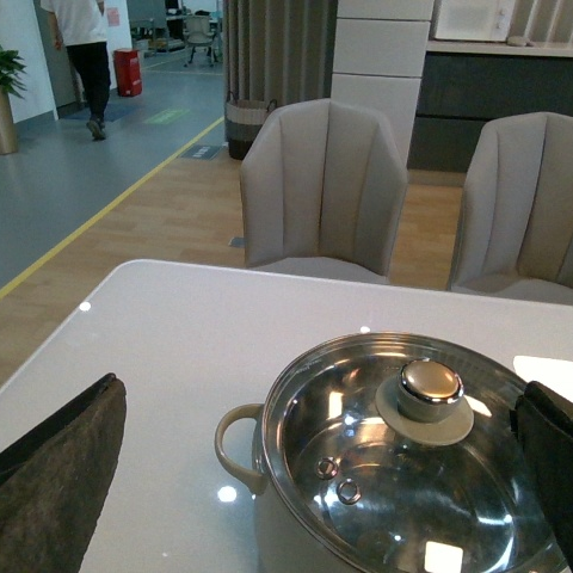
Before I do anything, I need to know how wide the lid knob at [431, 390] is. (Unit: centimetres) approx. 4.4 centimetres
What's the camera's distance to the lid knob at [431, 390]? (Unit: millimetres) approx. 319 millimetres
